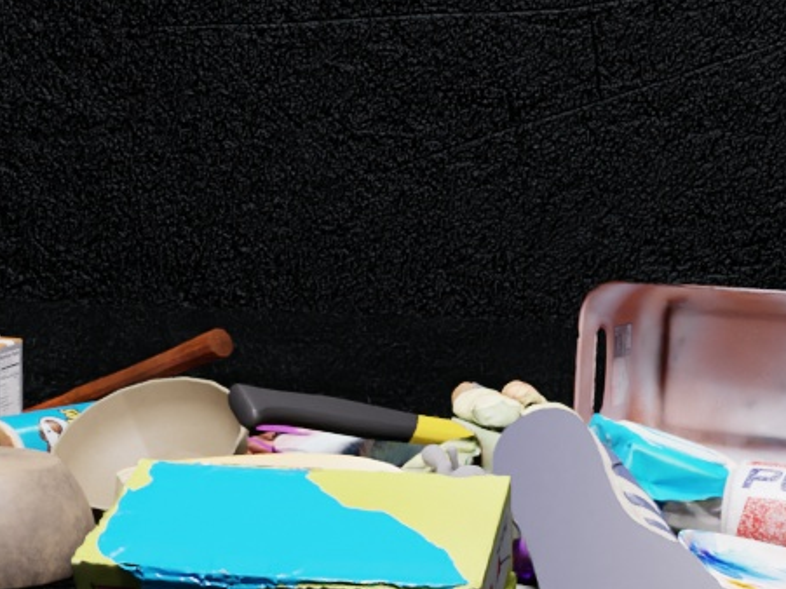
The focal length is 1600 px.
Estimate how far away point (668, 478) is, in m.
1.244
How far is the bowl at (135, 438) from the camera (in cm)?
121.7
